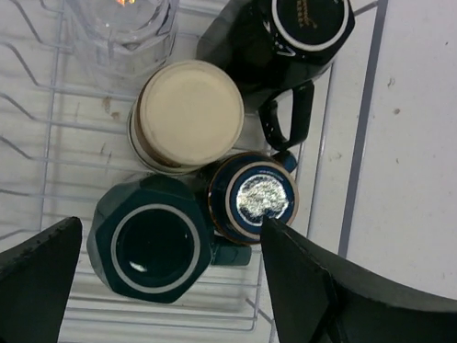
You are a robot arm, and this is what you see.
In which lateral direction, left or right, does the handled mug located at (x=292, y=15) sit relative to the gripper?
Right.
For alignment with the small cup located at (x=253, y=197), what lateral step should the arm take? Give it in inches.
Right by 2.0 in.
What's the forward offset of the round cup located at (x=188, y=114) from the fingertips along the tool axis? Give it in inches.
3.7 in.
How far forward along the tool axis does the tumbler located at (x=123, y=15) sit relative to the gripper's fingertips? Give it in inches.
5.1 in.
Looking at the image, is the tumbler located at (x=123, y=15) situated on the gripper's left or right?
Left.
How far ahead, along the approach direction, is the eight-sided cup located at (x=153, y=249) from the gripper fingers? Give it in inches.
0.7 in.
teleop check: sideways distance from claw to the round cup located at (x=188, y=114)? Give it in inches.
Right by 0.4 in.
